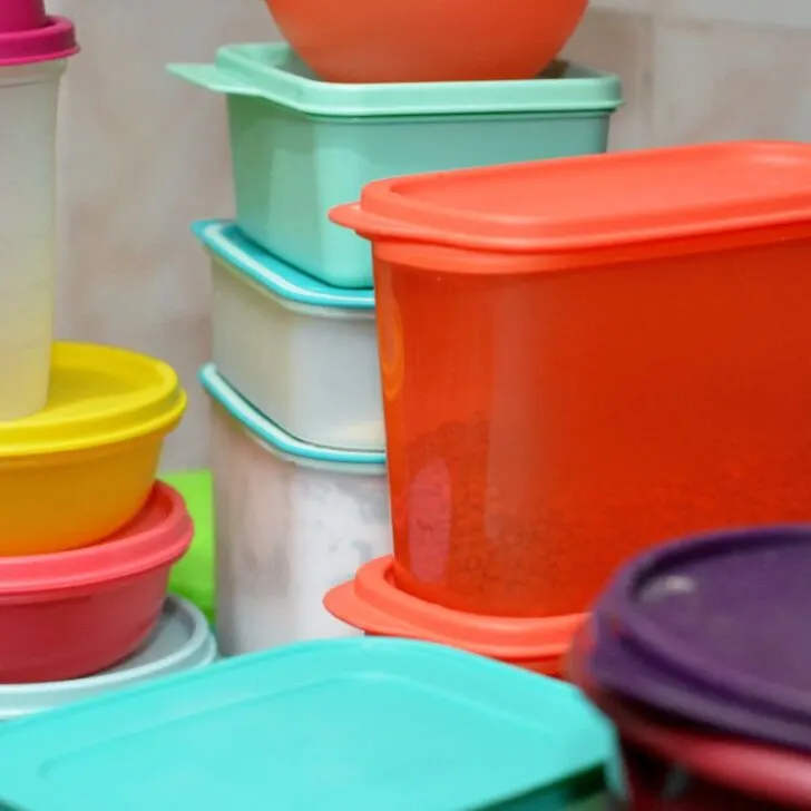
distance from camera to the plastic food container near [377, 142]?
Approx. 89 cm
how far away is the frosted white container near [285, 525] from the camera in this shot
Approx. 92 cm
What would a ruler say the plastic food container near [377, 142] is, lengthwise?
Approx. 15 cm
What's the depth of the turquoise lid near [399, 97] in this frame?
Approx. 89 cm
